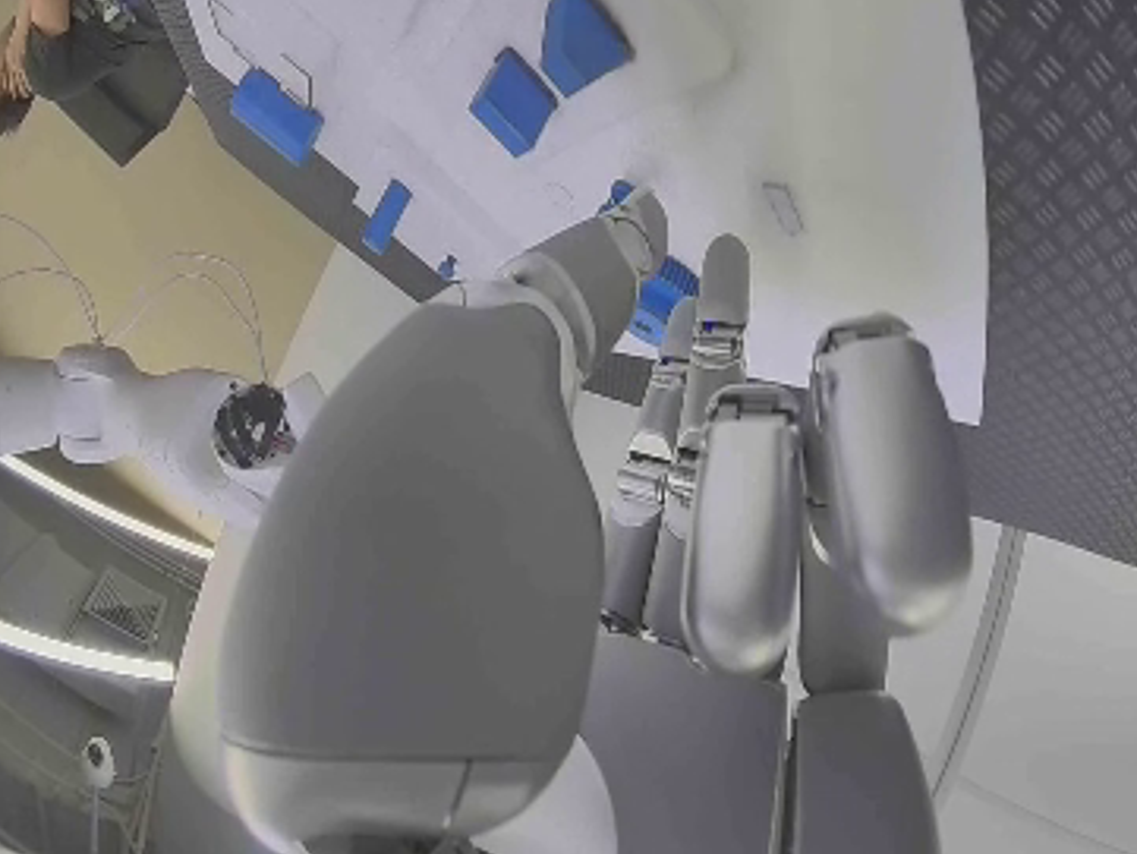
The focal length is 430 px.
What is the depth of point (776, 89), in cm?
9.2
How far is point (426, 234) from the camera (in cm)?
29.9
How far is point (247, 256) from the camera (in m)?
1.167
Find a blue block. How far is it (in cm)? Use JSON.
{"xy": [584, 42], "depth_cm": 8.9}
